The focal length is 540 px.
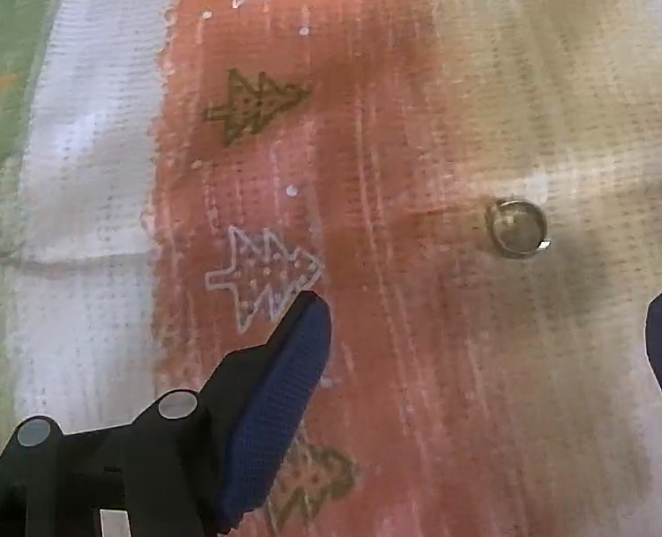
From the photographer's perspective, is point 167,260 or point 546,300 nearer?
point 546,300

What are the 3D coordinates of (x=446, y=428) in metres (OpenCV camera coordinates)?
(0.033, 0.050, 0.159)

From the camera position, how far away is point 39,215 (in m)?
0.19

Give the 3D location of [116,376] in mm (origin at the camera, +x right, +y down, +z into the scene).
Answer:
(-75, 39, 174)

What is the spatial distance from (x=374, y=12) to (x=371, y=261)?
0.10 m

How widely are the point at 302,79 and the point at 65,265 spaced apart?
0.370 ft

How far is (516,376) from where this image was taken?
159 millimetres

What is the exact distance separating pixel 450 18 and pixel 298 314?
5.49 inches

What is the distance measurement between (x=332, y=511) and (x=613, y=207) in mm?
136

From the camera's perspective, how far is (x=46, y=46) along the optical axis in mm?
211

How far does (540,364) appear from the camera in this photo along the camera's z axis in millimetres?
158

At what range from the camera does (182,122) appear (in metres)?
0.19

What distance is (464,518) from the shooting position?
0.500 ft

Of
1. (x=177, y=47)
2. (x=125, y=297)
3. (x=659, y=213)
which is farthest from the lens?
(x=177, y=47)

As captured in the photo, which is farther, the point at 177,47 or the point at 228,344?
the point at 177,47

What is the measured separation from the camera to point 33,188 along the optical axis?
0.634ft

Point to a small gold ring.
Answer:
(516, 226)

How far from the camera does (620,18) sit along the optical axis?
176 mm

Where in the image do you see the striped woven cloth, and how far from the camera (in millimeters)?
[654, 6], 174 millimeters
